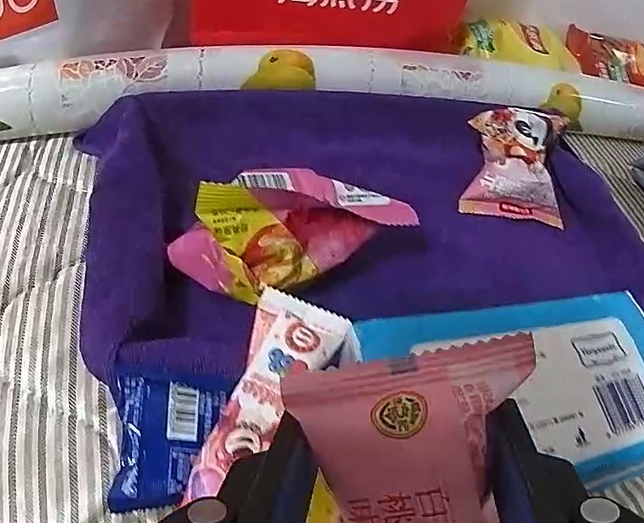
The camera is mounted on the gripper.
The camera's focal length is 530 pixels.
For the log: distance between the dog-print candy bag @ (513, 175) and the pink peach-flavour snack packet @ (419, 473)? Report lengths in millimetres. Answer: About 277 millimeters.
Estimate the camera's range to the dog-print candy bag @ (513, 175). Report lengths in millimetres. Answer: About 335 millimeters.
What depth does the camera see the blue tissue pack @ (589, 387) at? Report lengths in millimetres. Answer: About 198 millimeters.
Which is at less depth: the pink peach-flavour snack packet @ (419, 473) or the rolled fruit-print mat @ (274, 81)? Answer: The pink peach-flavour snack packet.
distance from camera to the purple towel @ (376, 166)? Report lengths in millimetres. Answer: About 367 millimeters.
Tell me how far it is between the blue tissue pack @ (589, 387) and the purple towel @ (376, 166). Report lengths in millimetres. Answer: About 222 millimeters.
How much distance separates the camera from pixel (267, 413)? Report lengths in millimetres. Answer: About 193 millimeters.
